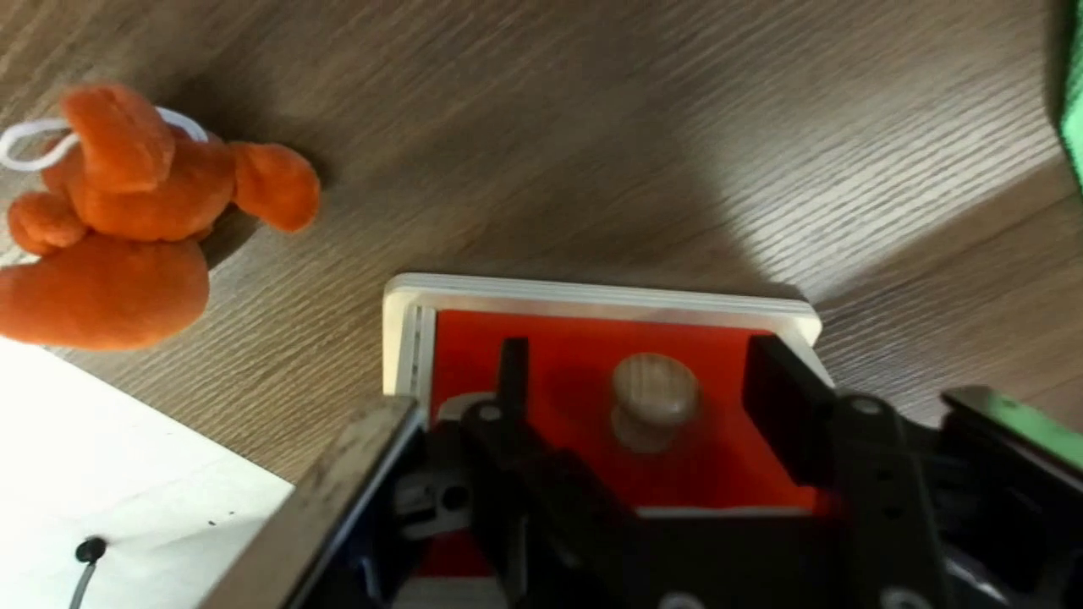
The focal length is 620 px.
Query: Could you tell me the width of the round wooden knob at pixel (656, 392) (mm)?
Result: 22 mm
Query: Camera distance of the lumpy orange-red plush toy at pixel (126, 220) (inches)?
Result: 5.7 in
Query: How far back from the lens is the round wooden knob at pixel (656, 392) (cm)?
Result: 15.7 cm
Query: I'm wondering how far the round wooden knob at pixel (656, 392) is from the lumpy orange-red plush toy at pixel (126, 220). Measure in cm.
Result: 13.2 cm
